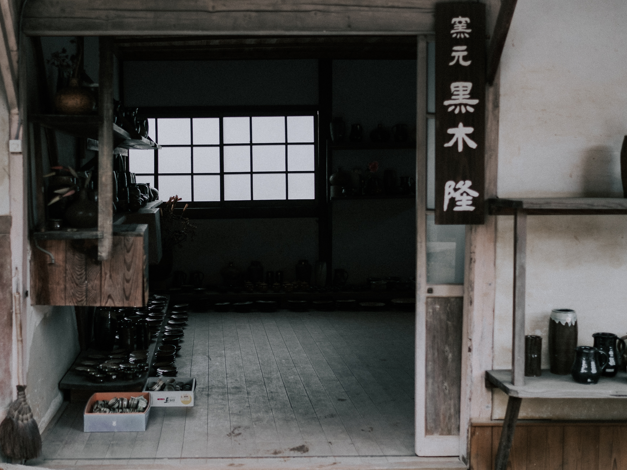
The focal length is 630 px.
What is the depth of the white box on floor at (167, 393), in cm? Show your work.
Endpoints: (143, 391), (195, 391)
Real size ~ 30.2 cm
Size in pixels = 195 - 143 = 52 px
Depth = focal length * real size / size in pixels = 630 * 30.2 / 52 = 365.9 cm
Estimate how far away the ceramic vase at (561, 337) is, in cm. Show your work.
Endpoints: (562, 308), (562, 374)
Real size ~ 31.5 cm
Size in pixels = 374 - 308 = 66 px
Depth = focal length * real size / size in pixels = 630 * 31.5 / 66 = 300.7 cm
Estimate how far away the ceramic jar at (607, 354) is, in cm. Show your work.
Endpoints: (608, 332), (608, 376)
Real size ~ 20.9 cm
Size in pixels = 376 - 332 = 44 px
Depth = focal length * real size / size in pixels = 630 * 20.9 / 44 = 299.2 cm
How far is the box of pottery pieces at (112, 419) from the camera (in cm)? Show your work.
Endpoints: (83, 412), (149, 412)
Real size ~ 36.5 cm
Size in pixels = 149 - 83 = 66 px
Depth = focal length * real size / size in pixels = 630 * 36.5 / 66 = 348.4 cm
